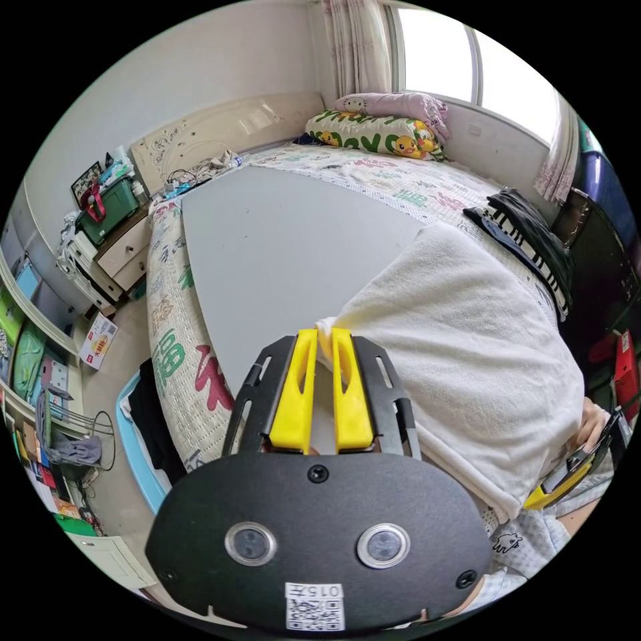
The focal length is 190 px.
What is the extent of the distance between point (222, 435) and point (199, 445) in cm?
4.6

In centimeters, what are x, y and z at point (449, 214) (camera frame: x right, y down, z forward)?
(40.6, -35.6, 45.3)

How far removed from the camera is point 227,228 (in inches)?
18.23

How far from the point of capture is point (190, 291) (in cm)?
37.0

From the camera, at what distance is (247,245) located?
1.309 ft

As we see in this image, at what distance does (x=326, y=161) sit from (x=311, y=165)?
12.7cm

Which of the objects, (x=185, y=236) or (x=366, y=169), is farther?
(x=366, y=169)

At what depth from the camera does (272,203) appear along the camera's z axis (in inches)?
20.38

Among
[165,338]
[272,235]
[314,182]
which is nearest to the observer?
[165,338]

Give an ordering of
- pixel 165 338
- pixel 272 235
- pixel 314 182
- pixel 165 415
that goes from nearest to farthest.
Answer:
pixel 165 415 < pixel 165 338 < pixel 272 235 < pixel 314 182

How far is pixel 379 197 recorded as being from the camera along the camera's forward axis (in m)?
0.498

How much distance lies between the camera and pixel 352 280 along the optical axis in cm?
31.0

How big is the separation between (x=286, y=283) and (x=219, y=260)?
202 mm

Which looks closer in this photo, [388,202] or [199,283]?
[199,283]

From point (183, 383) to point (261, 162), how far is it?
1531 millimetres

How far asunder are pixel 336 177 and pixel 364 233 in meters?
0.477

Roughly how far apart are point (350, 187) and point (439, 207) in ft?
1.023

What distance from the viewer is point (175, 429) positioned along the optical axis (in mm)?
220

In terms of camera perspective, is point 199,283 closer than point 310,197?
Yes

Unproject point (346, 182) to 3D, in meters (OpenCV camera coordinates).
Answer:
(0.092, -0.539, 0.579)

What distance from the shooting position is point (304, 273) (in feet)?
1.080

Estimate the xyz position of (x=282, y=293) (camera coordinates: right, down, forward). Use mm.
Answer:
(-67, -56, 309)

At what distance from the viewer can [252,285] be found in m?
0.327
